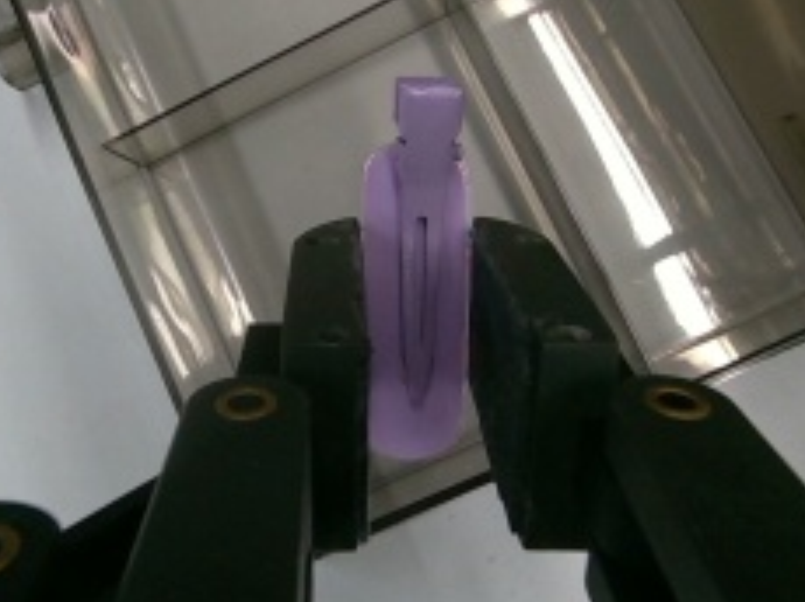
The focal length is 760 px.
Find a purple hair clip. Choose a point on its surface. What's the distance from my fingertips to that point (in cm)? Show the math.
Where the fingertips would meet: pixel (416, 288), depth ≈ 11.2 cm
Purple hair clip: pixel (414, 285), depth ≈ 9.2 cm
Forward = object depth - fingertip depth = 9.2 - 11.2 = -2.0 cm
Right of the fingertips ≈ -0.2 cm
Down from the fingertips ≈ -0.2 cm
Distance = √(forward² + right² + down²) = √((-2.0)² + (-0.2)² + (-0.2)²) = 2.0 cm
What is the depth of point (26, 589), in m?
0.054
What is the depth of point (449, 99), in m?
0.087
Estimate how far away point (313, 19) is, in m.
0.141
